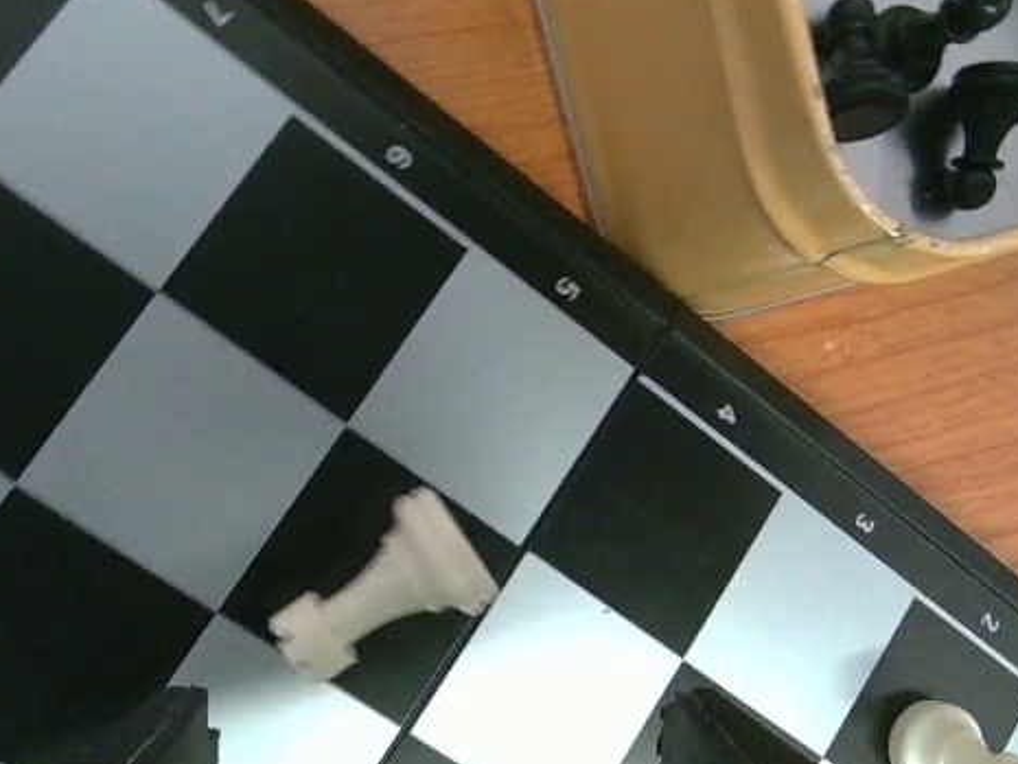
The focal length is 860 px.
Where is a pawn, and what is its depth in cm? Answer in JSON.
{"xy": [992, 95], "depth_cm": 14.8}
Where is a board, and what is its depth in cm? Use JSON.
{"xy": [125, 285], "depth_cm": 11.5}
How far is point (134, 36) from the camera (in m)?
0.115
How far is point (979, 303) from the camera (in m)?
0.167
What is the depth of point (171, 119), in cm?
11.6
